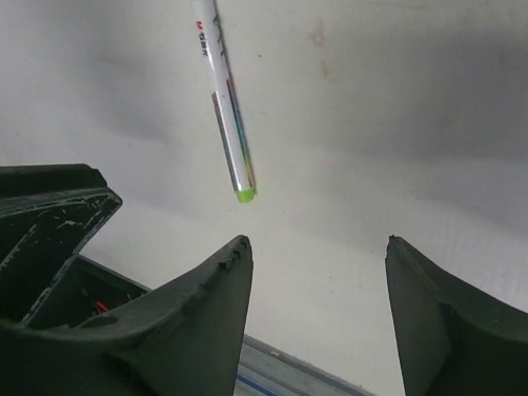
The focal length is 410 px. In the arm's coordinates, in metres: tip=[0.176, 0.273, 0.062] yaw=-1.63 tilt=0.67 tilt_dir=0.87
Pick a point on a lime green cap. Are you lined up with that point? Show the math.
Lime green cap: at (245, 196)
Going straight down, the gripper lands at: (374, 195)
Offset right in the image ~ -0.073 m
Offset up in the image ~ -0.019 m
Image right, in the arm's axes = (cos(yaw), sin(yaw)) = (cos(-1.63), sin(-1.63)) = (-0.059, -0.998)
Image up, in the arm's axes = (-sin(yaw), cos(yaw)) = (0.998, -0.059)
Move = offset right * image right + offset up * image up = -0.073 * (-0.059, -0.998) + (-0.019) * (0.998, -0.059) = (-0.015, 0.074) m
Goal = tip + move = (0.176, 0.273) + (-0.015, 0.074) = (0.161, 0.347) m
Length of the move = sqrt((-0.015)**2 + 0.074**2) = 0.076 m
Lined up (within 0.02 m)? 0.076 >= 0.02, so no
